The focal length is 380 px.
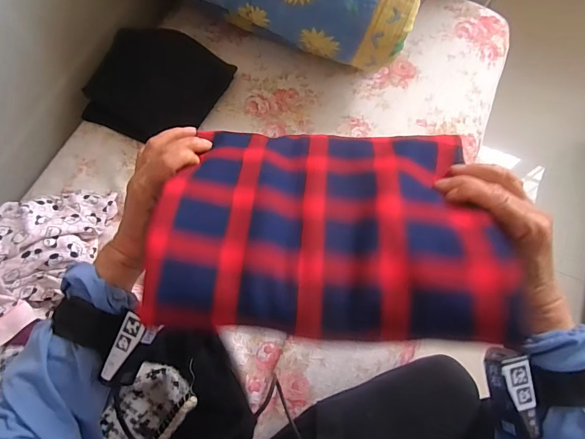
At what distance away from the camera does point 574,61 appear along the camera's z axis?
53.47 inches

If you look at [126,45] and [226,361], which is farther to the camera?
[126,45]

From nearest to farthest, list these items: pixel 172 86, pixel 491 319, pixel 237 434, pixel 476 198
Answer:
pixel 491 319 < pixel 476 198 < pixel 237 434 < pixel 172 86

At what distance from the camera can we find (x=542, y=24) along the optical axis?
1.412m

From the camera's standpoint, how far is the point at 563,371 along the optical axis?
1.079 feet

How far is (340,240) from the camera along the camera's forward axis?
299 millimetres

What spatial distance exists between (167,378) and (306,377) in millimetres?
199

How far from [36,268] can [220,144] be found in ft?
1.142

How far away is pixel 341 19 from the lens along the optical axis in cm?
61.4

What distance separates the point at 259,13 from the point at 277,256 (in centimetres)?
52.1

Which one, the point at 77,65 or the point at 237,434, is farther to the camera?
the point at 77,65

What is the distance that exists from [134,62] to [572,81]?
142.8 centimetres

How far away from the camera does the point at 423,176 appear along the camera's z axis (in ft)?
1.194

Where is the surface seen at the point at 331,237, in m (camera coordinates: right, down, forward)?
(0.030, 0.014, 0.301)

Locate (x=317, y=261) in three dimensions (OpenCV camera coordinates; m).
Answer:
(0.019, 0.032, 0.290)

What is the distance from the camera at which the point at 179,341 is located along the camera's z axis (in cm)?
51.6

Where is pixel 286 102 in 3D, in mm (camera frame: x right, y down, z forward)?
(-12, -218, 719)

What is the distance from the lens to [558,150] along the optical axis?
141.1 centimetres

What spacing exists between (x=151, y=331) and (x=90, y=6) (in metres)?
0.609

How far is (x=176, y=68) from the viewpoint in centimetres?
75.0

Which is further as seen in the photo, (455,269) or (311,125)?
(311,125)

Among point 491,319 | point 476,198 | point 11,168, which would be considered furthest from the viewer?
point 11,168

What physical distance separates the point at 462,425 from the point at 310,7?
0.639 m
